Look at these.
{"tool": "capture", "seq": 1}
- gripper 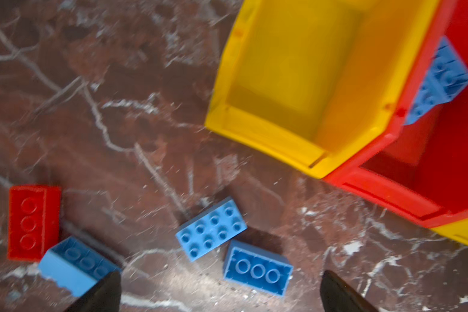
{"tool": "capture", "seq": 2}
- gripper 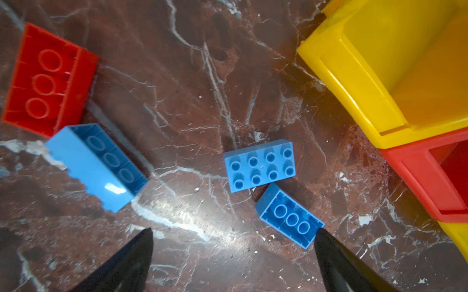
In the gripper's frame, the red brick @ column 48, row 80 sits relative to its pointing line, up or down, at 7.4 cm up.
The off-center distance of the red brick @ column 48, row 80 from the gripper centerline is 12.7 cm left.
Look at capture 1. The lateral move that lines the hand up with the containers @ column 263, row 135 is 4.0 cm right.
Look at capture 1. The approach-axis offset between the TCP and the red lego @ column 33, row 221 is 8.9 cm.
